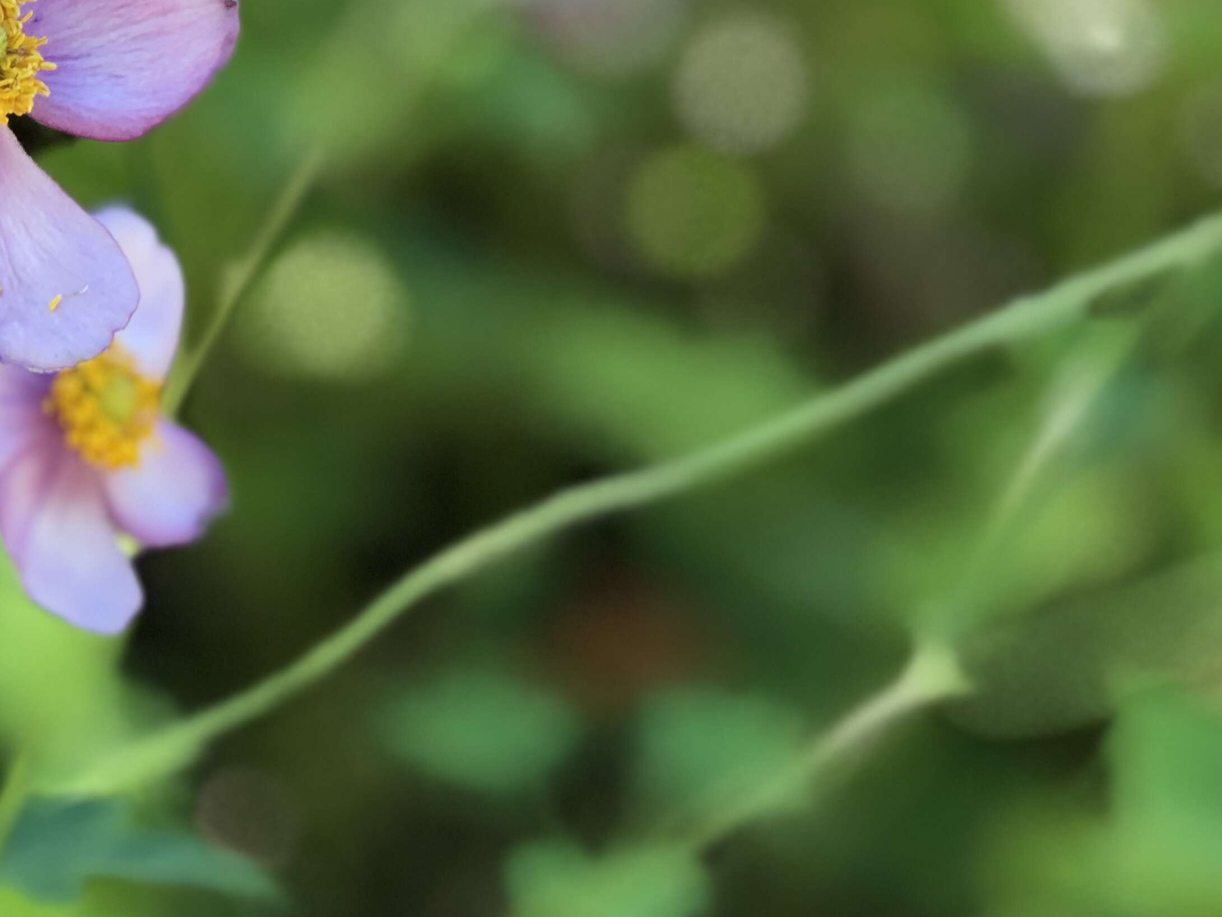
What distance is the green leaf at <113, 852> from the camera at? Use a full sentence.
The scene depth at the green leaf at <113, 852> is 26.3 cm.
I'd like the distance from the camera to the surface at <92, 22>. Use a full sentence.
From where the picture was taken, the surface at <92, 22> is about 25.7 cm away.
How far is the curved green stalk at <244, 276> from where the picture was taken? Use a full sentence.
The curved green stalk at <244, 276> lies at roughly 27.3 cm from the camera.
